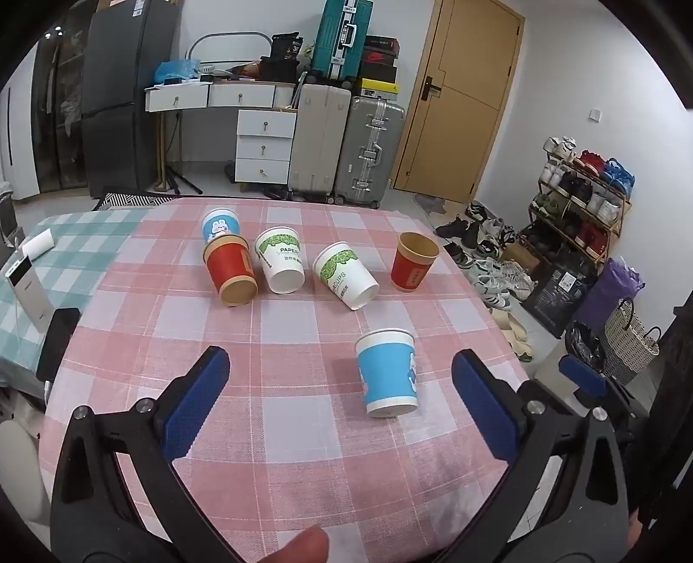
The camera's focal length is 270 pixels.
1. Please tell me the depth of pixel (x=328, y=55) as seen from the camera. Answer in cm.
117.0
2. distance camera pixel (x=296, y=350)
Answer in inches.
12.6
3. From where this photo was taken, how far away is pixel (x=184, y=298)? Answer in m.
0.338
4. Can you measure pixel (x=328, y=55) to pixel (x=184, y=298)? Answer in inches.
61.1
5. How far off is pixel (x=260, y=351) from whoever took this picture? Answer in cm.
30.6
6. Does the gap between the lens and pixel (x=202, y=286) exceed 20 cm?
Yes
